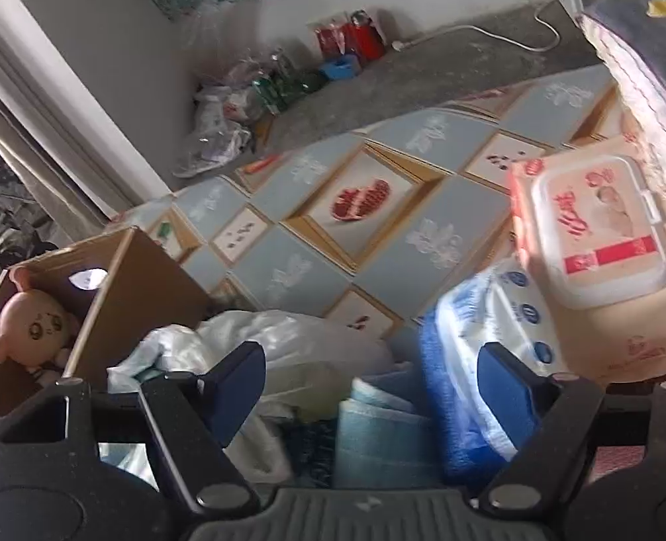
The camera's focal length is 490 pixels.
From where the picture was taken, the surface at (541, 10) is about 146.0 cm away.
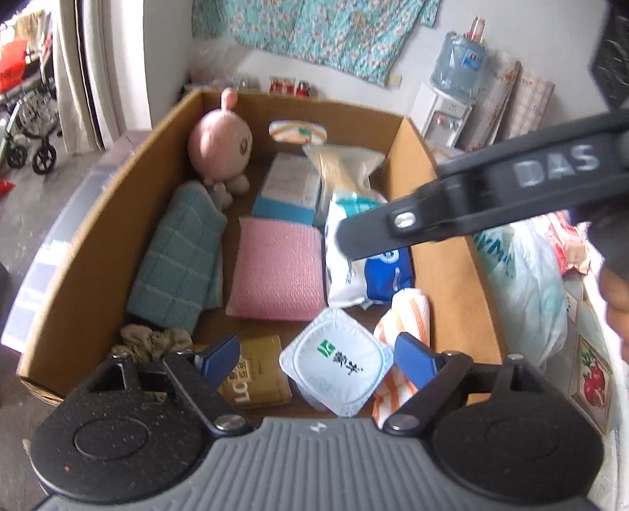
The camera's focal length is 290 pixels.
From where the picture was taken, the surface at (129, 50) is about 95.6 cm away.
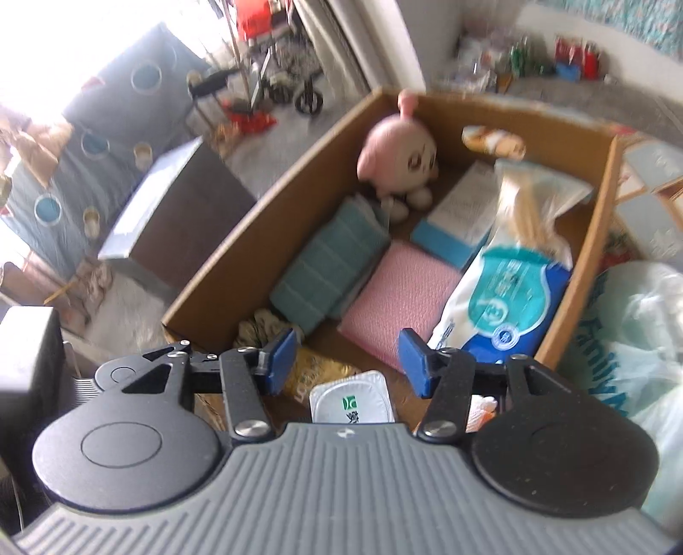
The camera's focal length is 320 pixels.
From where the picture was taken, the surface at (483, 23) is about 129.9 cm away.
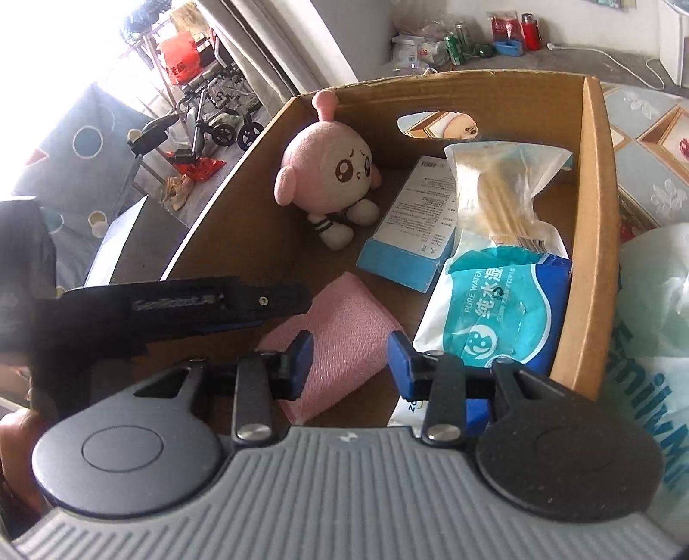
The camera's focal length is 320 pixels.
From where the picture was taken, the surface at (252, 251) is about 30.5 cm away.
